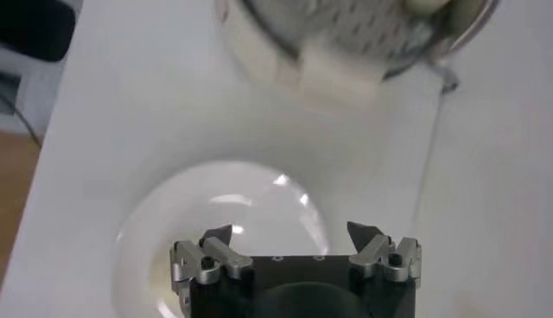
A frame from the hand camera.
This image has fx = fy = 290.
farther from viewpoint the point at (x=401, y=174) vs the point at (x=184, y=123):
The point at (x=401, y=174)
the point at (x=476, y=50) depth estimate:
54.9 centimeters
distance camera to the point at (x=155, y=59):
38.9 centimeters
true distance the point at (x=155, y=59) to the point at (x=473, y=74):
57.2 centimeters
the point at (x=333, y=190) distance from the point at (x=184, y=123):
25.6 centimeters
